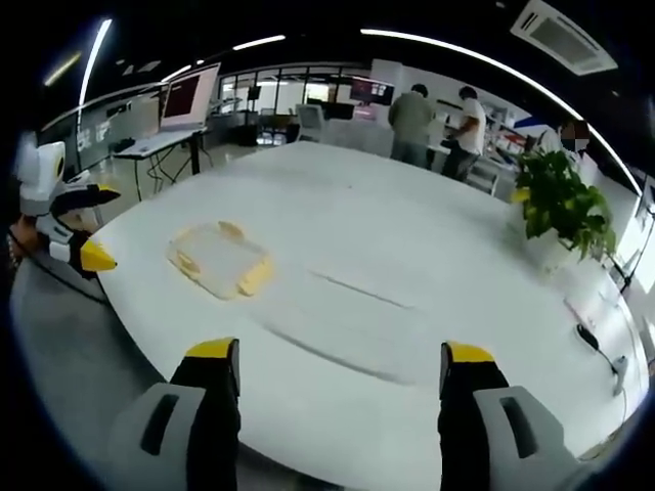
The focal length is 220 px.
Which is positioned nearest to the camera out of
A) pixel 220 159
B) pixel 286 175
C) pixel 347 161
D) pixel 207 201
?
pixel 207 201

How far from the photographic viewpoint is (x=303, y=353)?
8.23 inches

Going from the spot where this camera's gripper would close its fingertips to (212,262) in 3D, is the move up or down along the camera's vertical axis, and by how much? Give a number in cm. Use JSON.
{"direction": "up", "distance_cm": 3.5}

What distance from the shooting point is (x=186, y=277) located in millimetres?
261

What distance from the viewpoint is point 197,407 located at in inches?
1.88

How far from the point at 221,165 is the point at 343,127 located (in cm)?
107.5

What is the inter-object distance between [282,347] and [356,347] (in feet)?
0.27

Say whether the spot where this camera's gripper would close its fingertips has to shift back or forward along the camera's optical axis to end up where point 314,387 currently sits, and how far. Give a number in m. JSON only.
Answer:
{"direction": "forward", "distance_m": 0.053}

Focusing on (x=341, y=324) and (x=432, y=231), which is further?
(x=432, y=231)

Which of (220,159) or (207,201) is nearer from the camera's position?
(207,201)

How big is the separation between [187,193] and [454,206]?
2.708 ft

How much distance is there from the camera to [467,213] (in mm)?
617

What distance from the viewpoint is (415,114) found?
1.87 m

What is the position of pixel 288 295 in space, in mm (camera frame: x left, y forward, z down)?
(62, 271, 59)

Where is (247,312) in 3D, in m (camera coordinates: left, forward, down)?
(0.107, 0.239, 0.077)

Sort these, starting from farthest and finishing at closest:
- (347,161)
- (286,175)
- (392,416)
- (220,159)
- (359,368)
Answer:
1. (220,159)
2. (347,161)
3. (286,175)
4. (359,368)
5. (392,416)

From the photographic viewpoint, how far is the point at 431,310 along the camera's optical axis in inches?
10.91

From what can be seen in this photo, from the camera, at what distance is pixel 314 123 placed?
7.046 ft

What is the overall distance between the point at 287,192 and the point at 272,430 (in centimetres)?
49.7

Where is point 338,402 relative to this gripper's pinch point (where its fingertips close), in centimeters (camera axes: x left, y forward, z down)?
(0.9, 4.2, 9.1)

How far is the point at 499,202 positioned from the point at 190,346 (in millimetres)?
1278

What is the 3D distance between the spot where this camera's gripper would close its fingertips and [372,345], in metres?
0.12

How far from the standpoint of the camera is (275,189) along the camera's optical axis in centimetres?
53.3

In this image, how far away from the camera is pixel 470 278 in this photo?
344mm

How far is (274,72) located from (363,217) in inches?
215.76

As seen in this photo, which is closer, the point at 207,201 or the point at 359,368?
the point at 359,368

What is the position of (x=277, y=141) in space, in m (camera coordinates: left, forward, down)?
(1.251, 4.149, -2.319)
